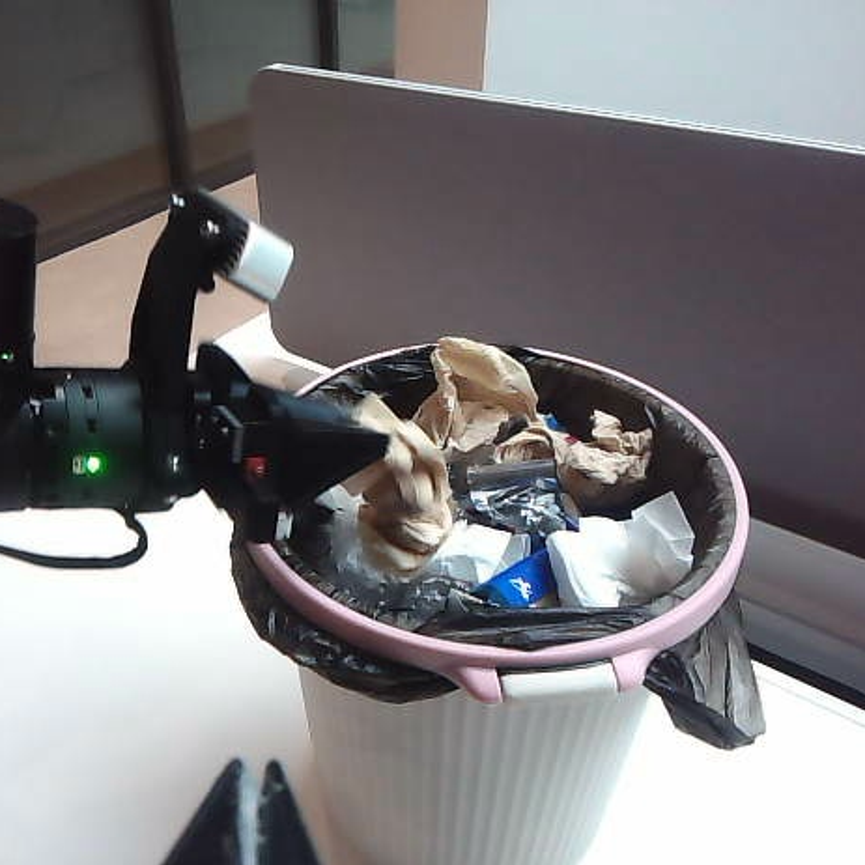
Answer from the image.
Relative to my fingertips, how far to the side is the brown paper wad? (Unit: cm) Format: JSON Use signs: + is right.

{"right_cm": 3.9}

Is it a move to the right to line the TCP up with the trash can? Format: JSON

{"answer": true}

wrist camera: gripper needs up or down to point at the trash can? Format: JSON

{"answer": "down"}

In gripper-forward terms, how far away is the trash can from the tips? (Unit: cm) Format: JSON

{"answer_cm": 20.5}

